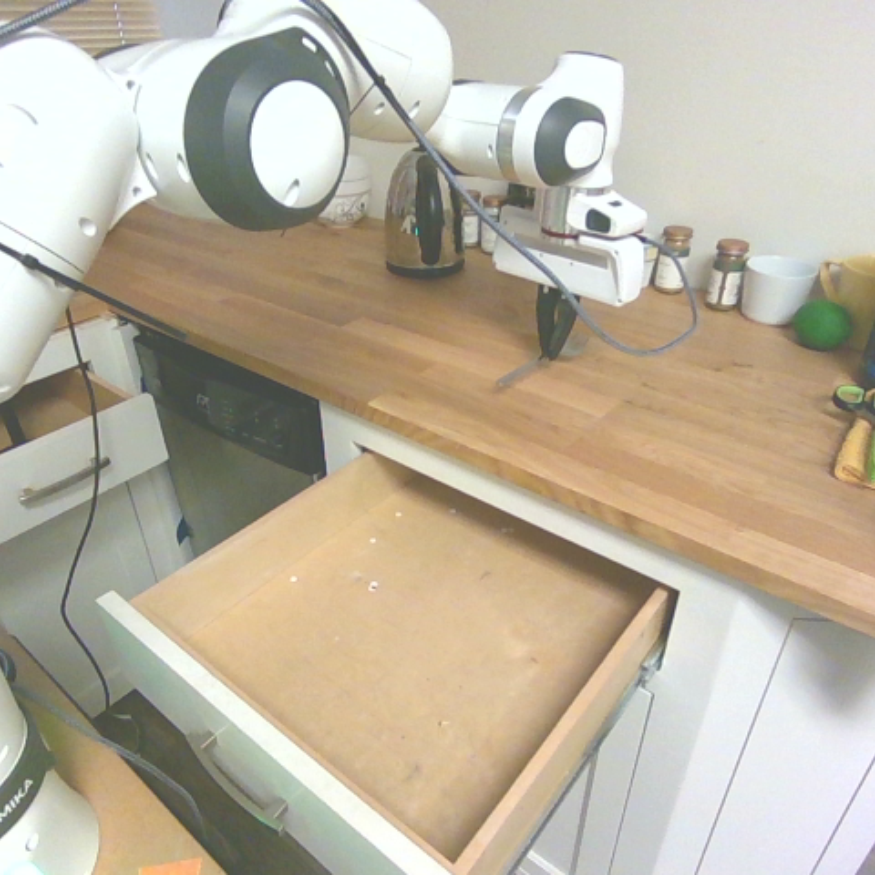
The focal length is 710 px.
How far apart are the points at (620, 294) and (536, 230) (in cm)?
13.5
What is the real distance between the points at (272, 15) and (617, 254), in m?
0.46
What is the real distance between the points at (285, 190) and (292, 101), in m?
0.05
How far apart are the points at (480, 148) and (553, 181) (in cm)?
8.3
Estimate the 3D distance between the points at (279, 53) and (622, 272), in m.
0.50
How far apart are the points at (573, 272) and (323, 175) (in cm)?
48.7
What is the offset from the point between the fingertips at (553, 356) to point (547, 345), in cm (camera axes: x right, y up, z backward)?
-1.0, 1.2, 1.4
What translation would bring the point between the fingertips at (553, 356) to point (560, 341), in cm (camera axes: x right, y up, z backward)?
0.5, 1.6, 2.4
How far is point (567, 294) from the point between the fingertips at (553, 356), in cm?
9.3
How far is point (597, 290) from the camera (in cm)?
82.4
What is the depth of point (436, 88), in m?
0.54
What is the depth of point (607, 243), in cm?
78.5
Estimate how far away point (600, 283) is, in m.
0.82
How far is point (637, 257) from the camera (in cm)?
79.2
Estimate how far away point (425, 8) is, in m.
0.52
